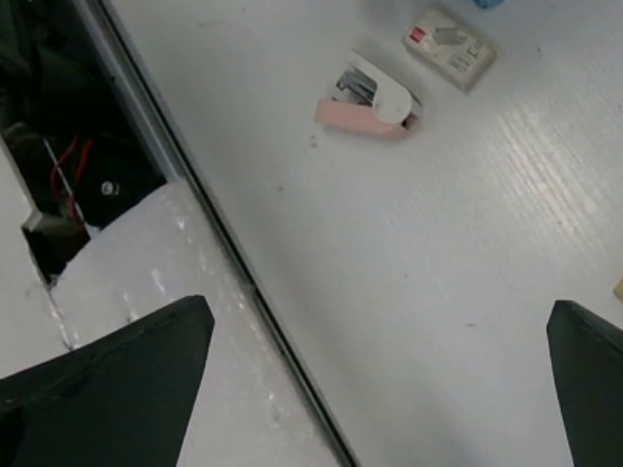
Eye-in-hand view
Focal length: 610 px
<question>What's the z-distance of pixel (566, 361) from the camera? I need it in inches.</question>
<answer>5.0</answer>
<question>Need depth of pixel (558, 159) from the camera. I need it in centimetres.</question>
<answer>35.9</answer>
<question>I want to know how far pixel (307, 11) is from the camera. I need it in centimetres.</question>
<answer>43.9</answer>
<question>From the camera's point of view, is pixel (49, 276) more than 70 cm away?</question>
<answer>no</answer>
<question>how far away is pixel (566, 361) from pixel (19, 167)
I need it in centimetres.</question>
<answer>51.2</answer>
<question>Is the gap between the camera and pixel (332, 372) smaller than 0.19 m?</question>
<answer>no</answer>
